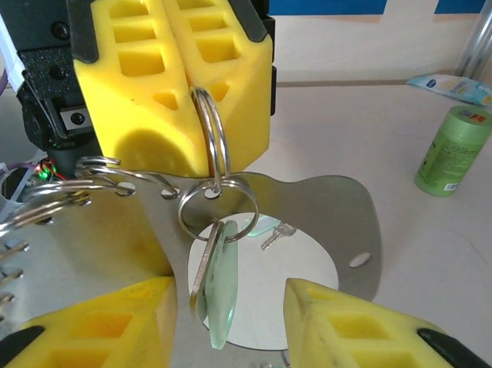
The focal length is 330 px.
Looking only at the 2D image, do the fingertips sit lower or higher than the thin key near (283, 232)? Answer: Lower
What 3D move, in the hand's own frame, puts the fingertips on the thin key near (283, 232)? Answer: 6.0 cm to the right, then 15.1 cm down, then 23.4 cm forward
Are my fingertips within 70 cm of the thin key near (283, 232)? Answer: Yes
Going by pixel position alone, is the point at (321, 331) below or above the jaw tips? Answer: Below
